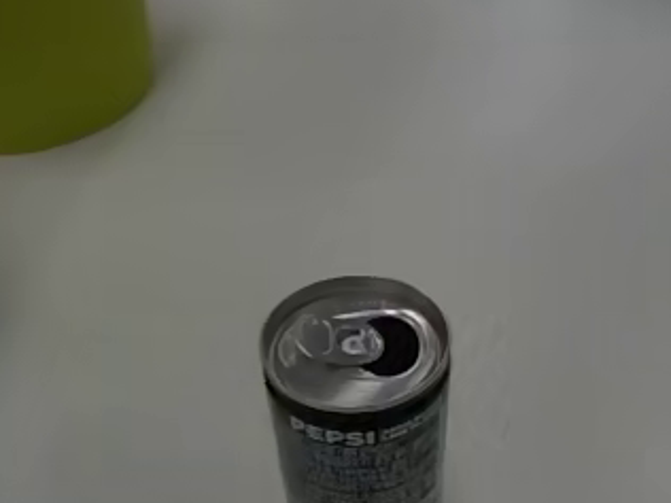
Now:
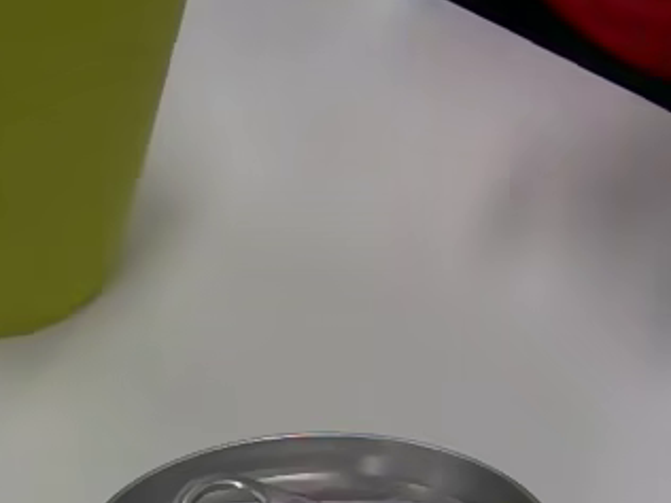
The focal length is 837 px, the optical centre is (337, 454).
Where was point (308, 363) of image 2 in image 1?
[325, 93]
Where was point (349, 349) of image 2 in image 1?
[359, 75]
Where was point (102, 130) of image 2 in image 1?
out of view
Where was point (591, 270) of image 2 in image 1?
out of view
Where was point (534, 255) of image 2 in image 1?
out of view
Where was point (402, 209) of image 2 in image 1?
out of view
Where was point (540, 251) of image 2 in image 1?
out of view
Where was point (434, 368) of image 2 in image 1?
[439, 68]
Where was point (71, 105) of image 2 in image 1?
out of view
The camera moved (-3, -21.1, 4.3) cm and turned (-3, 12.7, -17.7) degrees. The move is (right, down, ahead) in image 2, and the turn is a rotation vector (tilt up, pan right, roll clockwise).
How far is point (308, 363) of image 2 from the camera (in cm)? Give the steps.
In image 1: (325, 93)
Lens distortion: small
Corrected for the turn = (325, 93) rotated by (3, -12.7, 17.7) degrees = (260, 20)
Parallax in y = 20 - 363 = -343 px
Pixels from centre = 20 - 454 = -434 px
Depth = (focal length * move down - pixels from centre * move ahead) / parallax = (837 * (-21.1) - (-434) * 4.3) / (-343) = (-17660.7 - (-1866.2)) / (-343) = -15794.5 / (-343) = 46.0 cm
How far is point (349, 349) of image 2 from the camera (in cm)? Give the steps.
In image 1: (359, 75)
Lens distortion: small
Corrected for the turn = (359, 75) rotated by (3, -12.7, 17.7) degrees = (298, 17)
Parallax in y = 17 - 349 = -332 px
Pixels from centre = 17 - 454 = -437 px
Depth = (focal length * move down - pixels from centre * move ahead) / parallax = (837 * (-21.1) - (-437) * 4.3) / (-332) = (-17660.7 - (-1879.1)) / (-332) = -15781.6 / (-332) = 47.5 cm
